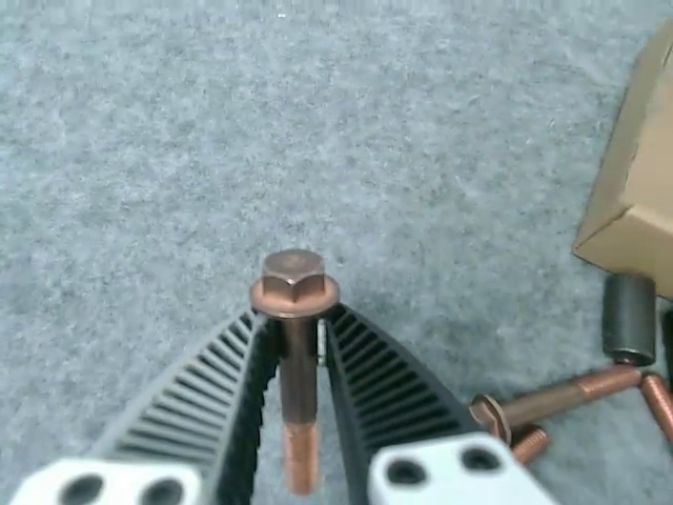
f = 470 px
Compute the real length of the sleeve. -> 3.7 cm
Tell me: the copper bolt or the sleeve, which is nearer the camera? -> the copper bolt
